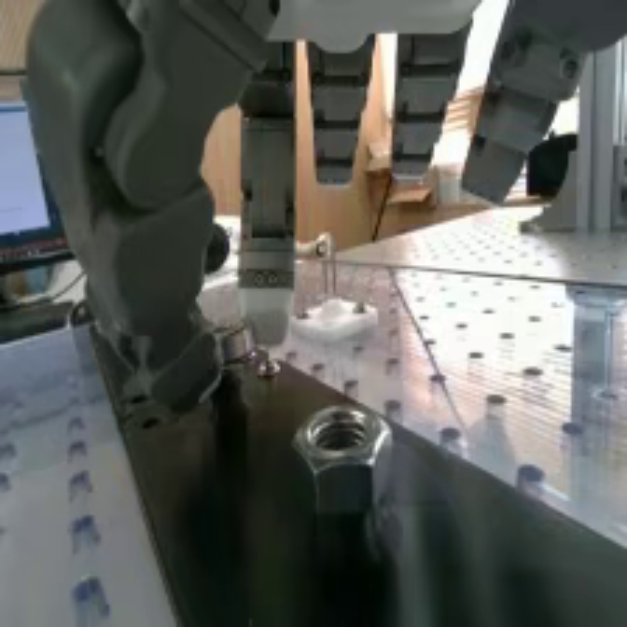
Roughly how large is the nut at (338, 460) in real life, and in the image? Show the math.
Actual size: about 1.8 cm
Endpoints: (303, 460), (390, 460)
Apparent size = 390 - 303 = 87 px
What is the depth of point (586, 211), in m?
0.378
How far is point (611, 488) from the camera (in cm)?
9.0
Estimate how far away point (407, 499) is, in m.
0.089
